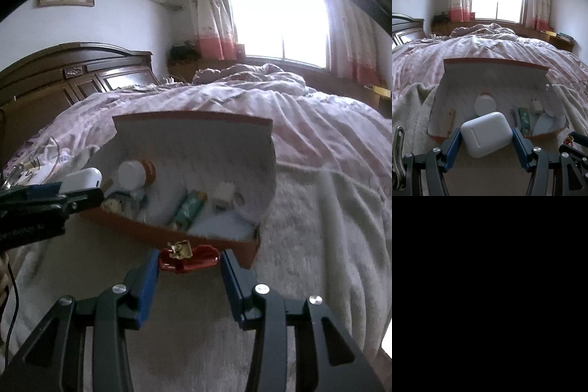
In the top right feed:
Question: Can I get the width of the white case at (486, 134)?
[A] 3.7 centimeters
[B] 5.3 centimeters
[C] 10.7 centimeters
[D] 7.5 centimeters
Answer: B

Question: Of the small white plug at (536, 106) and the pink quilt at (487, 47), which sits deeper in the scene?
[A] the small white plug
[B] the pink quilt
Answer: B

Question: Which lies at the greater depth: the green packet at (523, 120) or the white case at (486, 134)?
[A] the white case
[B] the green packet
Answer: B

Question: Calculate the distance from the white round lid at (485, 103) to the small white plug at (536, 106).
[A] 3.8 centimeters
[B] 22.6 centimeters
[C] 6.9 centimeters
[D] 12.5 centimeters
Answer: D

